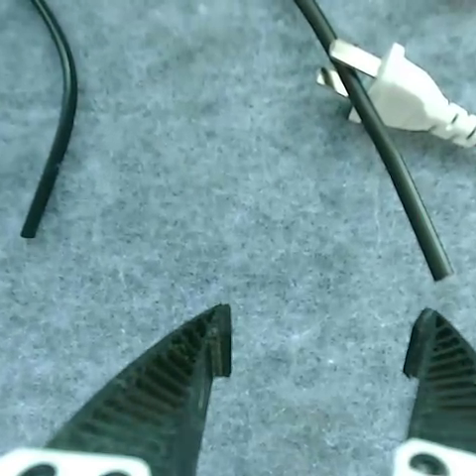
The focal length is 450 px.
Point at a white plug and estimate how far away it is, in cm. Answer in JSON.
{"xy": [409, 101], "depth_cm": 12.7}
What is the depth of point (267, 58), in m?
0.145
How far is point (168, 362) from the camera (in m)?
0.101
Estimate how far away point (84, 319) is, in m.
0.150
